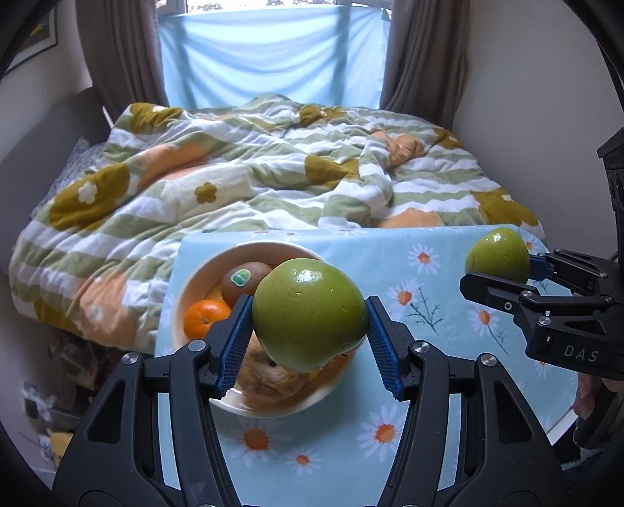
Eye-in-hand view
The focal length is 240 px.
Compare the depth of point (428,124) and point (457,397); which is closer to the camera?
Answer: point (457,397)
Distance of point (420,128) from the lens?
Answer: 99.7 centimeters
Tell me how far into the scene point (341,405) sits, measured from the camera.
Answer: 20.4 centimeters
